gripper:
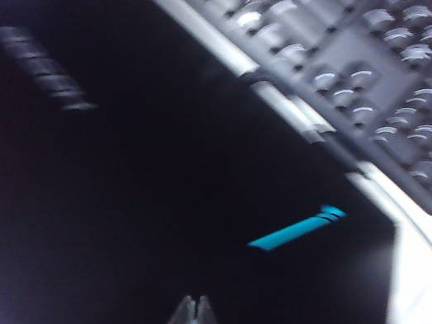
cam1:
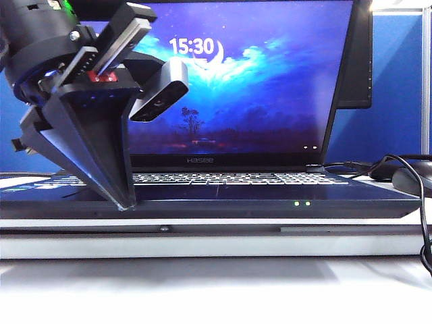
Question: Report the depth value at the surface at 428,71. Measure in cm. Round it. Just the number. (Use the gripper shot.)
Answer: 27

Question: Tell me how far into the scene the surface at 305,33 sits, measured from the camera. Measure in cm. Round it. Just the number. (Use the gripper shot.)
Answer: 29

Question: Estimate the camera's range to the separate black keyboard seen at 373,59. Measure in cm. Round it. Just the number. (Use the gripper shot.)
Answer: 28

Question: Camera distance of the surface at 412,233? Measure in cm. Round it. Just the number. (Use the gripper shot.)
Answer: 29

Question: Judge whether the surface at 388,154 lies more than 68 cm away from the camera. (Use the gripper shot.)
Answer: no

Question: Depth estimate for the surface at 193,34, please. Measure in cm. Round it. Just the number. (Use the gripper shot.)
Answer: 30

